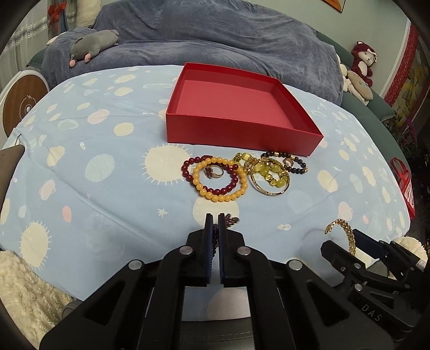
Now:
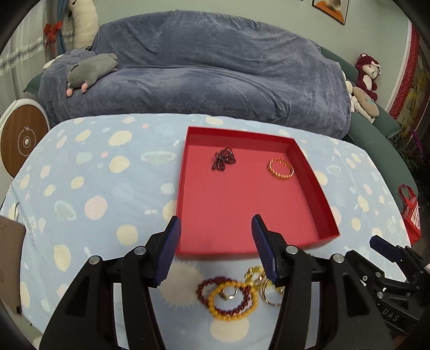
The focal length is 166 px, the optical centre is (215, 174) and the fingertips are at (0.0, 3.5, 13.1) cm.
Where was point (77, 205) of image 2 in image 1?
[80, 119]
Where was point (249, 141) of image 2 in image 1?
[239, 78]
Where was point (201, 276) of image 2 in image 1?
[188, 155]
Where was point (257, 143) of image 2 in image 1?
[245, 80]
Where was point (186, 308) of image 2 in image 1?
[168, 184]
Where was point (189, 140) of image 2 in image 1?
[186, 75]
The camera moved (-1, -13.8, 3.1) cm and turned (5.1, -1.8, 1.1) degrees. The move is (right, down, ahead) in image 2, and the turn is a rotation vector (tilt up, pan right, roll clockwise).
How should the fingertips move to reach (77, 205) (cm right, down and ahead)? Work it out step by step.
Same point in image 1: (80, 119)
Lens distortion: too large to triangulate
Estimated depth ≈ 21.4 cm
Right of the camera ≈ -24.4 cm
Down from the camera ≈ 5.5 cm
From the fingertips = (right, down, depth) − fingertips = (-24.4, 5.5, 21.4) − (0.0, 3.5, 13.1) = (-24.4, 2.0, 8.3) cm
Between the fingers? no
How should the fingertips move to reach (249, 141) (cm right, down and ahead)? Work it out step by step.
Same point in image 1: (239, 78)
Lens distortion: too large to triangulate
Estimated depth ≈ 34.9 cm
Right of the camera ≈ 7.3 cm
Down from the camera ≈ -7.2 cm
From the fingertips = (right, down, depth) − fingertips = (7.3, -7.2, 34.9) − (0.0, 3.5, 13.1) = (7.3, -10.7, 21.8) cm
Between the fingers? no
